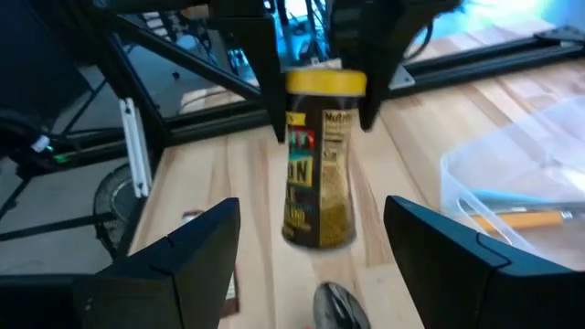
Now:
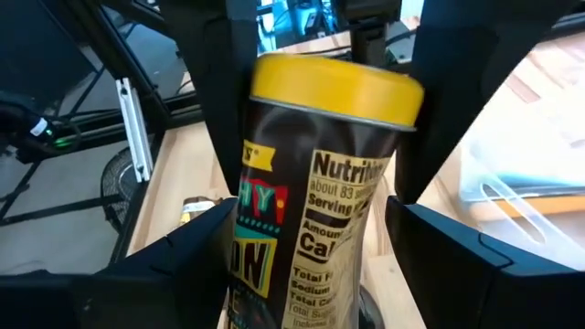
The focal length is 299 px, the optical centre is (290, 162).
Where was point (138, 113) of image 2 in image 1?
[140, 131]
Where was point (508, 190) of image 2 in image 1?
[483, 206]
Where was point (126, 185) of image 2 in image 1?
[119, 203]
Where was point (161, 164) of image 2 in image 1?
[160, 180]
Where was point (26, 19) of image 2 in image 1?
[27, 39]
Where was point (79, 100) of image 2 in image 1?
[74, 119]
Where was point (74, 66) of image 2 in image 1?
[70, 85]
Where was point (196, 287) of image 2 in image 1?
on the gripper
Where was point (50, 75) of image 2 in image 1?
[46, 93]
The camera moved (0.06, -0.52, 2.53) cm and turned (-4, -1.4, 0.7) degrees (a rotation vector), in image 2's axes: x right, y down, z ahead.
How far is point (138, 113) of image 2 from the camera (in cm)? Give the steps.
Same point in image 1: (140, 131)
Lens distortion: small
Corrected for the turn = (140, 131) rotated by (4, 1.4, -0.7) degrees = (147, 112)
Shift in x = 147 − 138 = 9 px, too small to triangulate
Estimated depth ≈ 44.4 cm
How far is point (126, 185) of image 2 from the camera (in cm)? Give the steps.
Same point in image 1: (119, 203)
Lens distortion: small
Corrected for the turn = (119, 203) rotated by (4, 1.4, -0.7) degrees = (130, 183)
Shift in x = 130 − 126 = 4 px, too small to triangulate
Estimated depth ≈ 101.8 cm
